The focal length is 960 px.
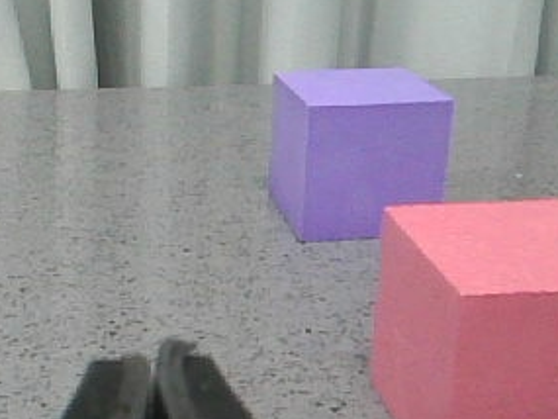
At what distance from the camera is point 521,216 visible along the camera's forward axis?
28.8 cm

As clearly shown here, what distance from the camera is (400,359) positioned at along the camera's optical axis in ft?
0.929

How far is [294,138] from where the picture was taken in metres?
0.417

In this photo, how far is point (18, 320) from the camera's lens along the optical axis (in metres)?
0.334

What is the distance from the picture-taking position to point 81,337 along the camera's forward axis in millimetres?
325

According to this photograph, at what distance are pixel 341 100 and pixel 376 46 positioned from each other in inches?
13.06

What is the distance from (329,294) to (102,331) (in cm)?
8.9

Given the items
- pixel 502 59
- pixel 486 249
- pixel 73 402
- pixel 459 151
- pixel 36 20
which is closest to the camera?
pixel 73 402

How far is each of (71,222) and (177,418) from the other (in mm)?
331

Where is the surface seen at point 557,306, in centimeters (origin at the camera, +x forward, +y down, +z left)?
(24.5, 2.3, -6.6)

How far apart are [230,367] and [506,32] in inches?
17.67

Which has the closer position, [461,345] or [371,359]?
[461,345]

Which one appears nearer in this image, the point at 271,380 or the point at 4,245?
the point at 271,380

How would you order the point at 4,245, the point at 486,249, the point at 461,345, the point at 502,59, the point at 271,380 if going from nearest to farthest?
the point at 461,345 → the point at 486,249 → the point at 271,380 → the point at 4,245 → the point at 502,59

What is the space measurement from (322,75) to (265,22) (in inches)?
9.79

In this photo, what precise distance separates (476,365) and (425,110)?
173 mm

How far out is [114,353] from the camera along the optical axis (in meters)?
0.317

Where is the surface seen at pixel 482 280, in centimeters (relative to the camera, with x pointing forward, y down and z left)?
(24.7, 1.8, -4.9)

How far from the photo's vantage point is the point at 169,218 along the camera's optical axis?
43.0 cm

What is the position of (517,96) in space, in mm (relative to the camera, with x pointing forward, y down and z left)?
(648, -73, -152)

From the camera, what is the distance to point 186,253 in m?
0.395

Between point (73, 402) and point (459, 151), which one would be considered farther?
point (459, 151)

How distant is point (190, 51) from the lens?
678 mm
